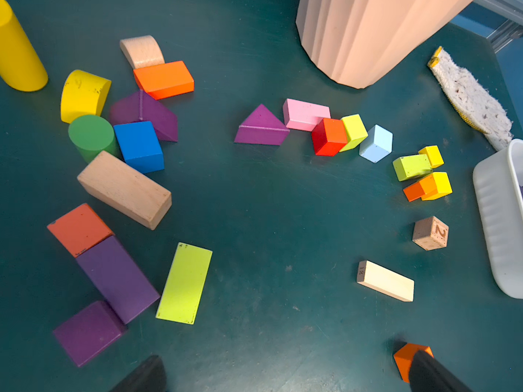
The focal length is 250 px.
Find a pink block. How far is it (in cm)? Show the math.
Pixel: (306, 114)
Edges: (283, 112), (321, 119)
Apparent size = √((321 − 283)² + (119 − 112)²) = 39 px
Real size ≈ 4.9 cm
Depth = focal length × real size ÷ apparent size = 250 × 4.9 ÷ 39 = 31.4 cm
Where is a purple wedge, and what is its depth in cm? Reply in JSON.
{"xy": [262, 127], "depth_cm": 25.8}
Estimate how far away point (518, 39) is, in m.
0.587
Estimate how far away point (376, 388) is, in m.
0.268
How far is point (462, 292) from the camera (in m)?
0.357
